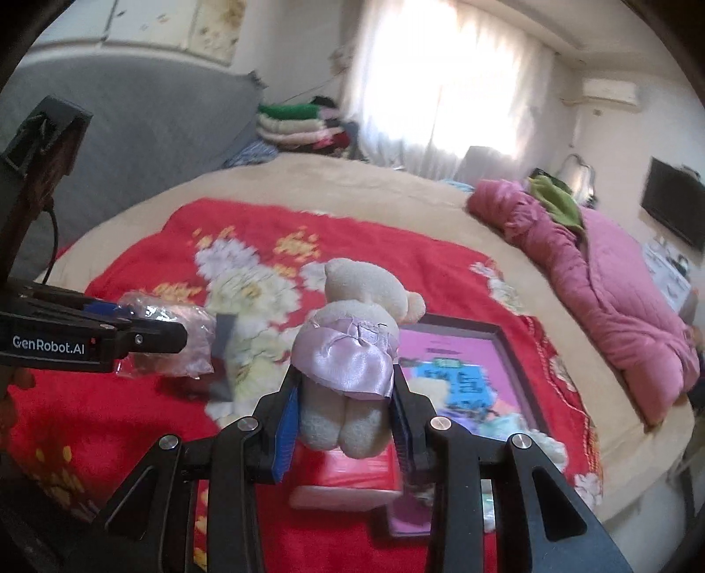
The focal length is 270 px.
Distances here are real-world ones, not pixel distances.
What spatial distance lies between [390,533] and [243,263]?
484mm

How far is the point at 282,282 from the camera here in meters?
0.463

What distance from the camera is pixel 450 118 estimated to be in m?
2.199

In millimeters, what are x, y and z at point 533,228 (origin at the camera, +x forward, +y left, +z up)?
(825, -700, 275)

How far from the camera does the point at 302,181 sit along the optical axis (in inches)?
40.83

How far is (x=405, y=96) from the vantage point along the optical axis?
6.862ft

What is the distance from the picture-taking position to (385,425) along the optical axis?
0.329 feet

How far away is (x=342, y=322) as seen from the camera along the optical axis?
12.0 cm

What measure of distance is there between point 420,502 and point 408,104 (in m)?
2.939

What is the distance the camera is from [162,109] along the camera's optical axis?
649mm

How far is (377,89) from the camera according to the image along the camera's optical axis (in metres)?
2.069

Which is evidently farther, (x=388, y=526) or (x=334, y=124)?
(x=334, y=124)

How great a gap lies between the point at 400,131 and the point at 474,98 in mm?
950

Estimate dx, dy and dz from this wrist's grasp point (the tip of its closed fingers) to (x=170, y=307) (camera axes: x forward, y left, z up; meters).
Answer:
(0.022, 0.117, 0.032)

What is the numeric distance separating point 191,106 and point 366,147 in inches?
77.13

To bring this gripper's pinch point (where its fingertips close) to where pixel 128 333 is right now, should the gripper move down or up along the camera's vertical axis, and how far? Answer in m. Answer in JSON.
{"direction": "up", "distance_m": 0.021}

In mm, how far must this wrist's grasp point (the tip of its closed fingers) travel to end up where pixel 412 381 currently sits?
144

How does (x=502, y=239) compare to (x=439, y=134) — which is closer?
(x=502, y=239)

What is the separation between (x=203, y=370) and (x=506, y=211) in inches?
44.67

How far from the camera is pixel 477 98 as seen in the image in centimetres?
201.4

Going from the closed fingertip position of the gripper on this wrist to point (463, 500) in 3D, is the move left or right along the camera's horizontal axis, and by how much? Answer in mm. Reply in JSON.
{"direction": "right", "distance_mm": 26}

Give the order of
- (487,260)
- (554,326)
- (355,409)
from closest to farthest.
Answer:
(355,409), (554,326), (487,260)

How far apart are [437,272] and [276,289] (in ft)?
1.097

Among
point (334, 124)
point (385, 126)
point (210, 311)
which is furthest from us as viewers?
point (385, 126)

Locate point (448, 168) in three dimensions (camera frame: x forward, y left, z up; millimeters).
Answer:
(2537, -1089, 1425)

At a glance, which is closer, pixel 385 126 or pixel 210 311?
pixel 210 311

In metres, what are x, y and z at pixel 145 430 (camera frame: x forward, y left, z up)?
(0.206, 0.215, -0.137)
